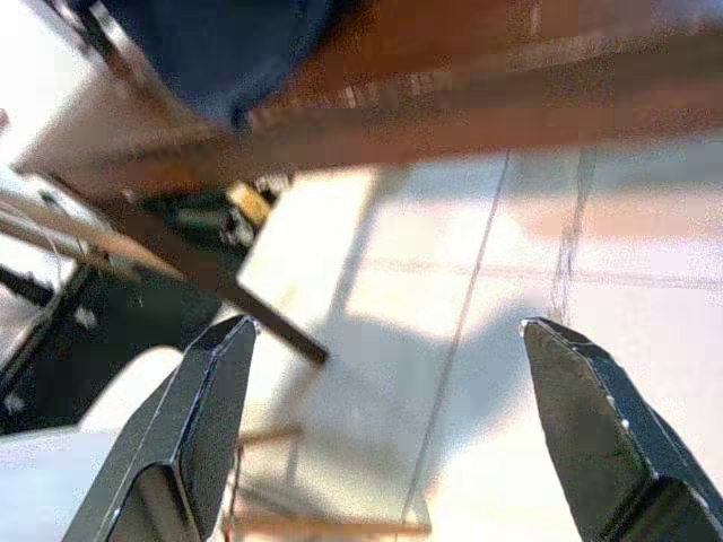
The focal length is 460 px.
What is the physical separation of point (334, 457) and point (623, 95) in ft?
2.927

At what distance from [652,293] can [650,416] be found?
82.5 cm

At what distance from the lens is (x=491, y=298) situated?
3.029ft

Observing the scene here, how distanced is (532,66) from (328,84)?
4.77 inches

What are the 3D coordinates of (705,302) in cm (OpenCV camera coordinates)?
(53.4, 5.4, 72.8)

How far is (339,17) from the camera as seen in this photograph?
0.306 meters

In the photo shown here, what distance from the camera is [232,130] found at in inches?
12.71

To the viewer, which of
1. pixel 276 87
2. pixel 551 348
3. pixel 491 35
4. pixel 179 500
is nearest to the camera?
pixel 179 500

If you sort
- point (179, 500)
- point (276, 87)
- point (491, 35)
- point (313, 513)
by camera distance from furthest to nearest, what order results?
point (313, 513) > point (276, 87) > point (491, 35) > point (179, 500)

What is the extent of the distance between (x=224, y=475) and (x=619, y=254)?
0.890 m

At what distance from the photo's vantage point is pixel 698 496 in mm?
63

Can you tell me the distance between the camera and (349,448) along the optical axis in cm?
93.3

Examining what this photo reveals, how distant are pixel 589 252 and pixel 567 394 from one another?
33.80 inches

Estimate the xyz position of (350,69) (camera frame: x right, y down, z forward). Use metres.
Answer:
(-0.010, -0.116, 0.268)

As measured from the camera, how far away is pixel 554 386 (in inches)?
3.86

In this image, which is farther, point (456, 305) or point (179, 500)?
point (456, 305)

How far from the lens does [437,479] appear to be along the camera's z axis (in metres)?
0.812

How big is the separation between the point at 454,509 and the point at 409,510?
0.084 metres

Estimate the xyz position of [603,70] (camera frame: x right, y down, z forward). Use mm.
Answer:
(99, -83, 193)

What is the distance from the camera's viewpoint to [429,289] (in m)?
1.011

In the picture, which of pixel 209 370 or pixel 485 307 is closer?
pixel 209 370

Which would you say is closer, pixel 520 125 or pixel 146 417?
pixel 146 417

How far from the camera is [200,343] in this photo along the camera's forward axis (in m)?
0.094
